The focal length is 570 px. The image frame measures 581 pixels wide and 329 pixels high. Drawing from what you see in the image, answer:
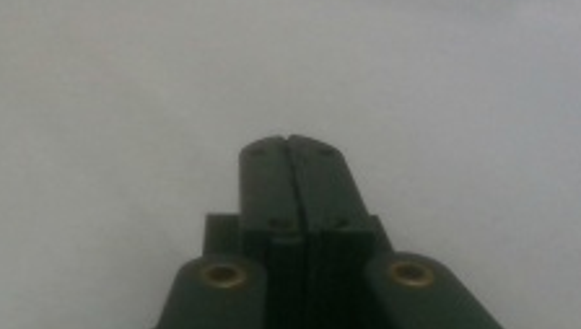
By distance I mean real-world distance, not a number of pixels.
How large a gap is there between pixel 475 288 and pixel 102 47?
126mm

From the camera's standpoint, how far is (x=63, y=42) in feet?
0.535

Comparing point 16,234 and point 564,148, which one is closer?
point 16,234

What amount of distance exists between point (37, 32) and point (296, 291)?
0.127m

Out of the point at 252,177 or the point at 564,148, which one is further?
the point at 564,148

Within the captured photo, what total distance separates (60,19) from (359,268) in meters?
0.132

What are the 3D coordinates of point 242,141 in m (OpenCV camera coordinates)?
(-0.014, -0.007, 0.160)

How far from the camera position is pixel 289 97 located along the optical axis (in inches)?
6.77

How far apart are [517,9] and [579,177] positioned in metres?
0.072

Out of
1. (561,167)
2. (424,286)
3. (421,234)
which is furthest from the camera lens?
(561,167)

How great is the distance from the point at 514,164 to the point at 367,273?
12.0 cm

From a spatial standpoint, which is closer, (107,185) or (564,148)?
(107,185)

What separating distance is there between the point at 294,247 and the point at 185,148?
0.082 m

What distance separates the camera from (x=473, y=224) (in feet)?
0.537

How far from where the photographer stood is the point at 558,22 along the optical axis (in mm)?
218

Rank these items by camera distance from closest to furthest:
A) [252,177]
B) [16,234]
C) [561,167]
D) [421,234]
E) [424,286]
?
1. [424,286]
2. [252,177]
3. [16,234]
4. [421,234]
5. [561,167]

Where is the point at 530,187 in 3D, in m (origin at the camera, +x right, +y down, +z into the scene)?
(0.070, 0.007, 0.175)

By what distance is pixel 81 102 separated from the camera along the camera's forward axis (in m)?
0.154

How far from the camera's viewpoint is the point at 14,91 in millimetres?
151

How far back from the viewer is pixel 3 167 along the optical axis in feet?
0.457

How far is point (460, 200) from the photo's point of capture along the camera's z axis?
0.547 ft

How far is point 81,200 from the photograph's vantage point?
0.140m

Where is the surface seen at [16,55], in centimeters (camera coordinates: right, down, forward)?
(-8.0, -3.2, 15.7)
